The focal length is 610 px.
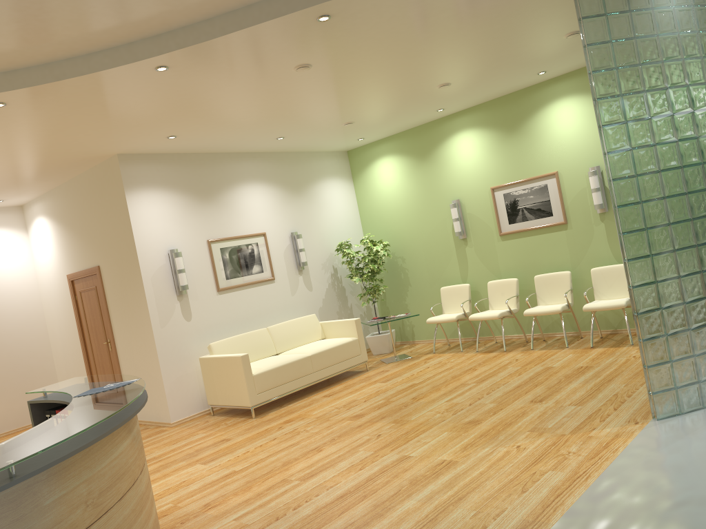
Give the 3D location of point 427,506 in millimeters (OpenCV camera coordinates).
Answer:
(462, 1510, 3811)

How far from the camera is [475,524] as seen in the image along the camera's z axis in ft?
11.3

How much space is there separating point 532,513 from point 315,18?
3.56 metres

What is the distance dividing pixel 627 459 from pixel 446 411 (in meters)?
2.06

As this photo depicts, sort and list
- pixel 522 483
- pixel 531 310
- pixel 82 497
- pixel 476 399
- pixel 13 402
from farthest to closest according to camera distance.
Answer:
pixel 13 402, pixel 531 310, pixel 476 399, pixel 522 483, pixel 82 497

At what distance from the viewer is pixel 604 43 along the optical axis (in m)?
4.46

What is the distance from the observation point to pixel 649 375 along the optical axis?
4487 mm

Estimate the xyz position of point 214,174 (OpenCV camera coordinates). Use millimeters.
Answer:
(-1876, -1221, 8297)

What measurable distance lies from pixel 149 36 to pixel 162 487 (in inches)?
143

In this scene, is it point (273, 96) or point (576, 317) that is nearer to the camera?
point (273, 96)

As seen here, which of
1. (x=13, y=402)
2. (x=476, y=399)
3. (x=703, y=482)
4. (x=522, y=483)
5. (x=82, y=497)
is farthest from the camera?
(x=13, y=402)

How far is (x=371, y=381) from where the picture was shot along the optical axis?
7710 mm

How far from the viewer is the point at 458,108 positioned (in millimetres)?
8585

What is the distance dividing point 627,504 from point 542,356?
4004 millimetres

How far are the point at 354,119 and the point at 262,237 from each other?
2.14m

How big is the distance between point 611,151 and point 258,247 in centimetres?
535

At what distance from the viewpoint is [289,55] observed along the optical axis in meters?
5.06

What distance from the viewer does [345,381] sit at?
802 cm

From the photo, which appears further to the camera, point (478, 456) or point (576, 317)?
point (576, 317)

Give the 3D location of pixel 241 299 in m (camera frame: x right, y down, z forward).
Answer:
(-1.52, 0.49, 8.36)

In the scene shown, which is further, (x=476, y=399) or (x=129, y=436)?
(x=476, y=399)

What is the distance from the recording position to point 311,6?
4181 mm

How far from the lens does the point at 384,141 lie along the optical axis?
9768 millimetres
